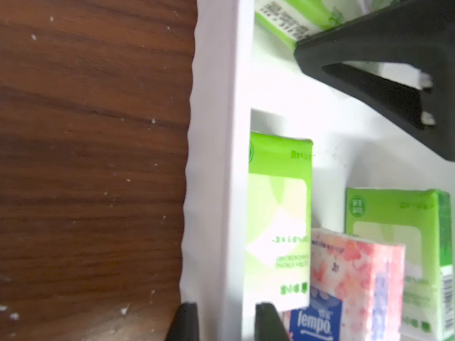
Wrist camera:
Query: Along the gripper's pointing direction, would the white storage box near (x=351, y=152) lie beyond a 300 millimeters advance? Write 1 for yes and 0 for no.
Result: 0
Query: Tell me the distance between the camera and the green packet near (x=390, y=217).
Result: 175 millimeters from the camera.
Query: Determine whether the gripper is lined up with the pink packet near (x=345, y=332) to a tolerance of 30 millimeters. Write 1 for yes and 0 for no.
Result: 0
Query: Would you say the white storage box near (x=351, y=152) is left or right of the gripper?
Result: That's right.
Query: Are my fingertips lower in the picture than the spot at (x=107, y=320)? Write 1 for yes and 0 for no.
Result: 0.
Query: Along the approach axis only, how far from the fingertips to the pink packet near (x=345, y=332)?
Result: About 21 millimeters.
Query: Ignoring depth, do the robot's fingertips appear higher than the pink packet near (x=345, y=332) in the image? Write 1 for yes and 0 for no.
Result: 1.
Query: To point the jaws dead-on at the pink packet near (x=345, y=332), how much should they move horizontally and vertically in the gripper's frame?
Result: You'd move 49 millimeters to the right and 44 millimeters down.
